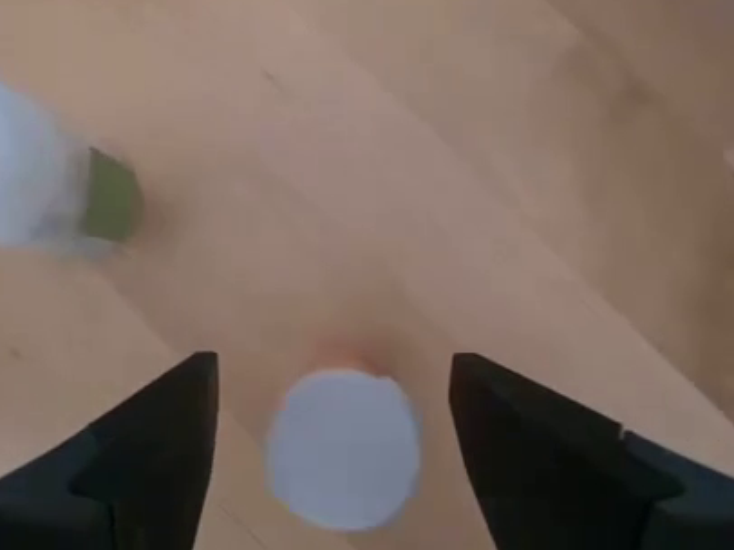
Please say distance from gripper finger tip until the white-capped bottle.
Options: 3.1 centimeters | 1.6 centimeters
1.6 centimeters

